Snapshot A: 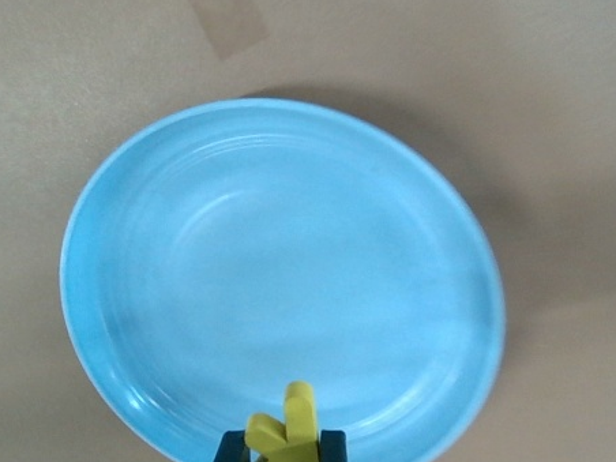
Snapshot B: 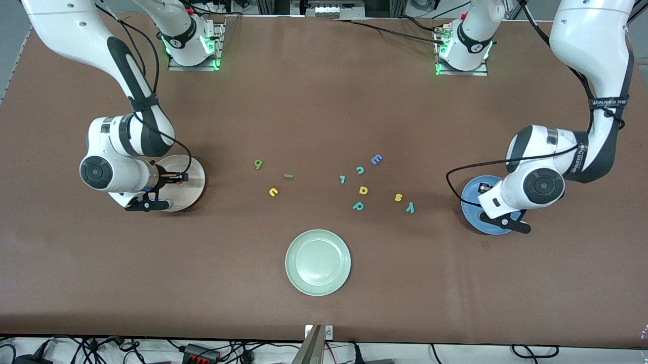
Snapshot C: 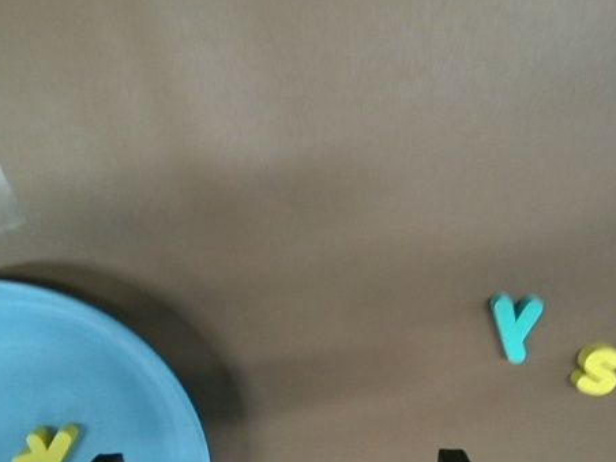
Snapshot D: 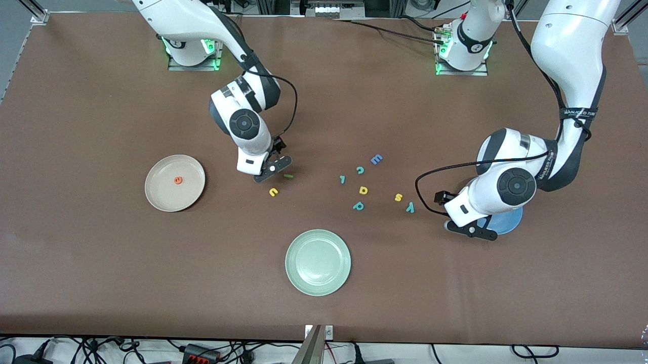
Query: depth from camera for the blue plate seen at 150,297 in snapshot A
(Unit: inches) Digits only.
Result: 10.2
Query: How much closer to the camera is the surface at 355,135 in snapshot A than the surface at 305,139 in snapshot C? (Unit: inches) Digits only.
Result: 1.5
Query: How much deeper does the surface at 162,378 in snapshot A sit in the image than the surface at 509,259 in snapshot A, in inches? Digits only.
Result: 1.6
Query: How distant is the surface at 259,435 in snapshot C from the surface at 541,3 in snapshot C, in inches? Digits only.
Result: 9.6
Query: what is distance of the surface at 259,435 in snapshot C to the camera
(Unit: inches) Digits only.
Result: 10.7
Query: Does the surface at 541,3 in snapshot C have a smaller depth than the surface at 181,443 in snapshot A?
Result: Yes.
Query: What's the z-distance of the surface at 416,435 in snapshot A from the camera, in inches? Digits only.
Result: 9.7
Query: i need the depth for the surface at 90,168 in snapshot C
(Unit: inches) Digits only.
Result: 9.7
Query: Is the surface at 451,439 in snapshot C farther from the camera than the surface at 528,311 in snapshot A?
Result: Yes.
